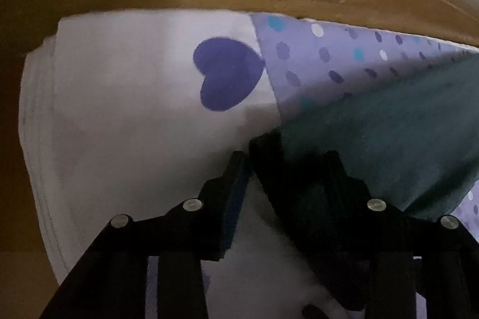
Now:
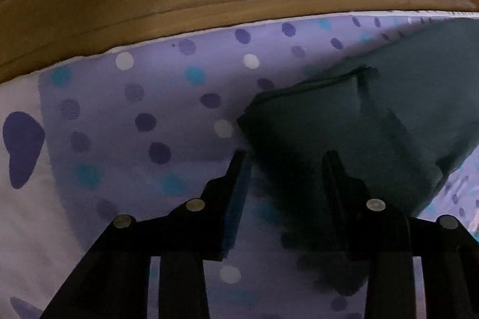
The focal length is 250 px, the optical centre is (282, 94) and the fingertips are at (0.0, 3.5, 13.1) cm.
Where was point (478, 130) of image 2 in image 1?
out of view
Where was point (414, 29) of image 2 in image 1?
[458, 56]
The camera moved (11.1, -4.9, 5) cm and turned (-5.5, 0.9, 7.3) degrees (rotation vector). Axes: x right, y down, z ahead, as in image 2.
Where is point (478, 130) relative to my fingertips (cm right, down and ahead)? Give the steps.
Match in image 1: out of view, so can't triangulate
Depth ~ 23.9 cm
Right of the camera ~ 24.7 cm
Down from the camera ~ 4.5 cm
From the fingertips = (right, down, depth) - fingertips = (24.7, 4.5, 23.9) - (0.0, 3.5, 13.1) = (24.7, 1.0, 10.8) cm
Between the fingers? no
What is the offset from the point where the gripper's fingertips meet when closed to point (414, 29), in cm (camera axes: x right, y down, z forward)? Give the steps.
Match in image 1: (458, 56)
Lens distortion: too large to triangulate
Depth ~ 28.8 cm
Right of the camera ~ 17.4 cm
Down from the camera ~ -8.6 cm
From the fingertips = (right, down, depth) - fingertips = (17.4, -8.6, 28.8) - (0.0, 3.5, 13.1) = (17.4, -12.1, 15.7) cm
Between the fingers? no
